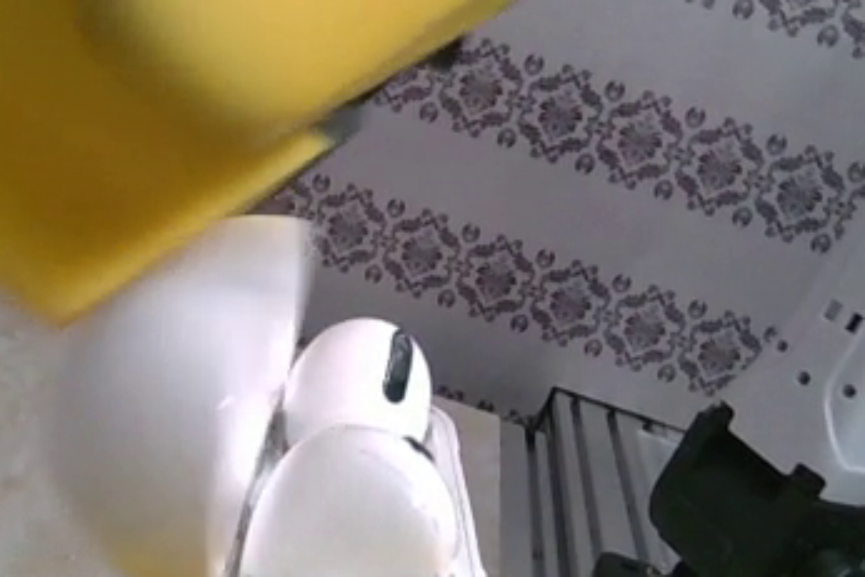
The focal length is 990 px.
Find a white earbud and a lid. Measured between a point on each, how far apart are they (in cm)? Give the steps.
White earbud: pixel (348, 555), depth ≈ 6.9 cm
Lid: pixel (181, 485), depth ≈ 6.7 cm
Offset in the image plane ≈ 1.3 cm
Depth offset = 6.9 - 6.7 = 0.2 cm
Total distance = √(offset in the image plane² + depth offset²) = √(1.3² + 0.2²) = 1.3 cm
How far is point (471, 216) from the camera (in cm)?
73.3
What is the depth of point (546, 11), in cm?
67.4
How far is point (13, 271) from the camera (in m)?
0.080
